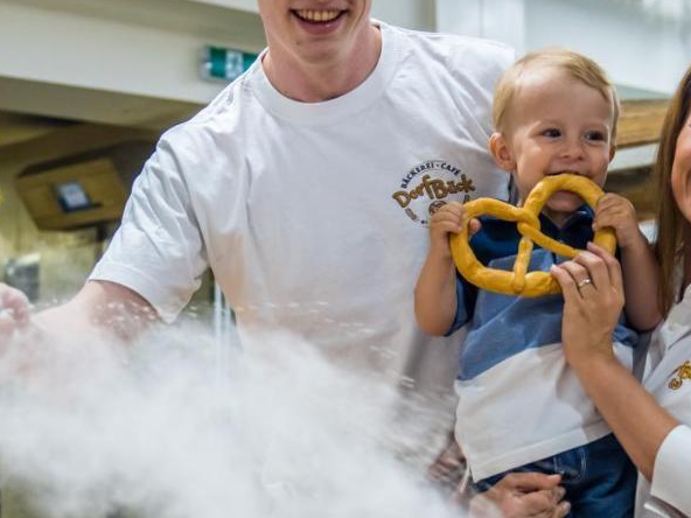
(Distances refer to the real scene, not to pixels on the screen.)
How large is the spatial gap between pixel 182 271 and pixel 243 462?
0.47m

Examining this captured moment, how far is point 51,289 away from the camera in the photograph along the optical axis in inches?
373

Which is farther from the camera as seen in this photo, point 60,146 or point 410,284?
point 60,146

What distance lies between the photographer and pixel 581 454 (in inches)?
85.2

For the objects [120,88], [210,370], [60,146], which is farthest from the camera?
[60,146]

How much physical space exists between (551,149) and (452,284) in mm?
272

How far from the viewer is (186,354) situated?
114 inches

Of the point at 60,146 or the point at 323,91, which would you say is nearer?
the point at 323,91

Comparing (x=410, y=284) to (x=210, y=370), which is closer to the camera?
(x=410, y=284)

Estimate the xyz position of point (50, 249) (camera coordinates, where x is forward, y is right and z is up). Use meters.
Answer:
(9.39, -1.97, 0.07)

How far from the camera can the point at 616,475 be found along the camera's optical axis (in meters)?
2.17

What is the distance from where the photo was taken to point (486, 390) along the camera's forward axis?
222 centimetres

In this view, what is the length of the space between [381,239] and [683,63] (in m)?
7.36

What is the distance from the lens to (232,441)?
271 cm

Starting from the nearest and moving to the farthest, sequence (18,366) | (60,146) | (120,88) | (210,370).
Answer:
(18,366) → (210,370) → (120,88) → (60,146)

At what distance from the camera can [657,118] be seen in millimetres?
4456

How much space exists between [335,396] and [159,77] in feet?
16.7

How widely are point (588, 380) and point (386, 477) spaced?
0.47 meters

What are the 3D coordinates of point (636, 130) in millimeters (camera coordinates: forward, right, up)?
(4494, 924, 409)

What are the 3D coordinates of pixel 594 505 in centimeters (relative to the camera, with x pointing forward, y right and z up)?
(216, 38, -38)

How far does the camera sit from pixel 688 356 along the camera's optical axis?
212 centimetres

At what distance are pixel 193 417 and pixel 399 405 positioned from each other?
64 cm

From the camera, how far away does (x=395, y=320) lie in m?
2.36
